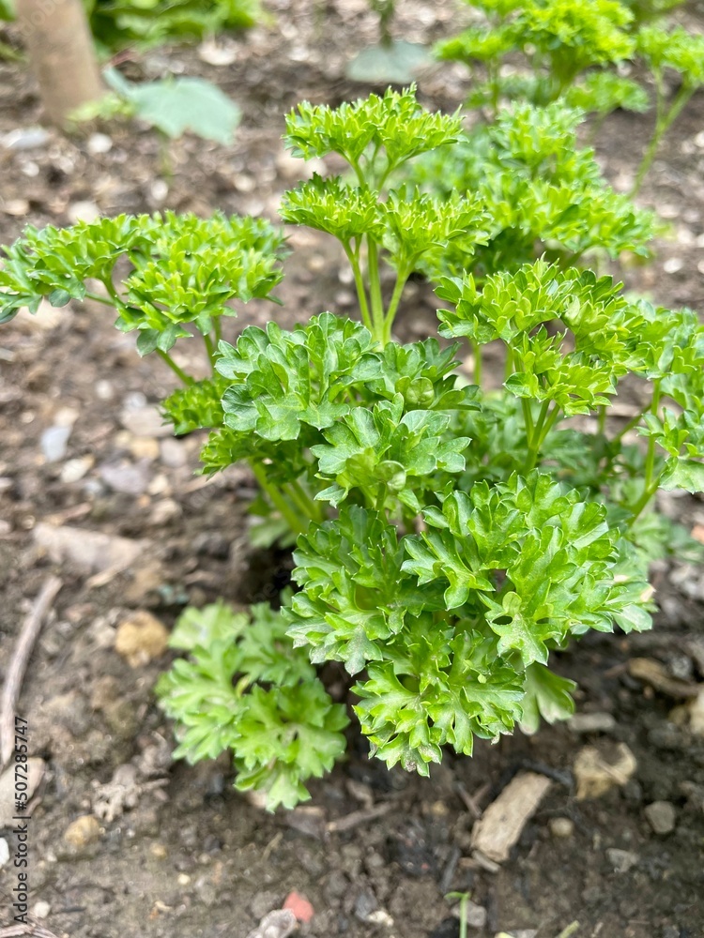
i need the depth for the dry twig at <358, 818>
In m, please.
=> 0.39 metres.
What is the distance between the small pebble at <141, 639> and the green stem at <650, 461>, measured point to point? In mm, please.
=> 216 millimetres.
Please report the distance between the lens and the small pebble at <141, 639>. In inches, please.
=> 17 inches.
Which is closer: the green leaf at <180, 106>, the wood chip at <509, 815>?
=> The wood chip.
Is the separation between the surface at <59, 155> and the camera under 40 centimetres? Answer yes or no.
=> No.
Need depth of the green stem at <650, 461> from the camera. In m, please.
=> 0.36 metres.
